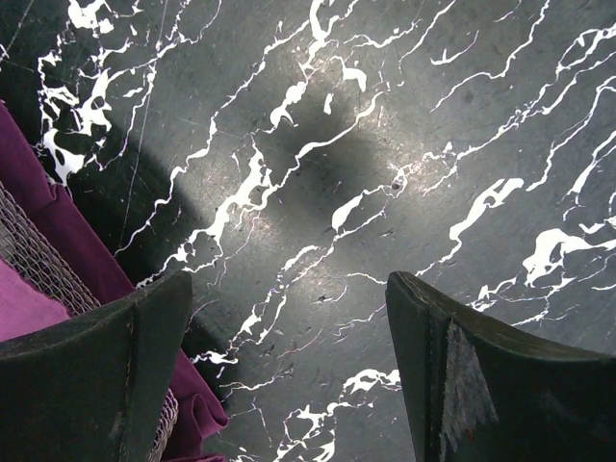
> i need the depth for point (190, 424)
26.6 cm
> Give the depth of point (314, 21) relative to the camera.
20.0 cm
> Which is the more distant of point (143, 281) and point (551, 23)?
point (143, 281)
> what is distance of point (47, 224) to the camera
23.8 cm
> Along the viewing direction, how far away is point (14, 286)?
14.7 cm
